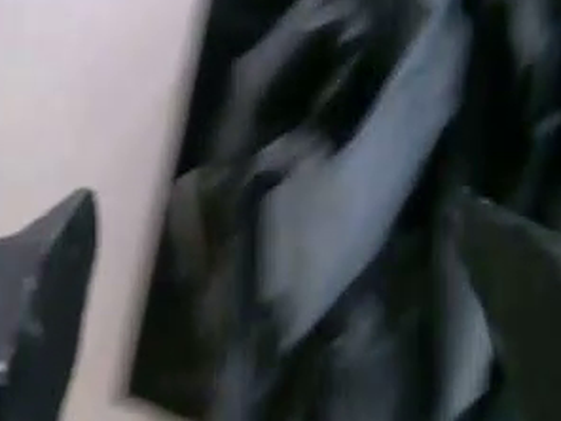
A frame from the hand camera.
[request] Does point (x=46, y=54) appear closer to the camera than point (x=196, y=404) in this picture? Write 1 for yes and 0 for no.
[reply] 0
[request] Where along the depth axis is point (x=131, y=84), counting from the camera (cm)? Reply in plain English.
[reply] The photo places point (x=131, y=84) at a depth of 48.0 centimetres.
[request] What's the camera's distance to point (x=36, y=105) (cm)? Reply in plain English.
[reply] Along the camera's viewing axis, point (x=36, y=105) is 51.3 centimetres out.
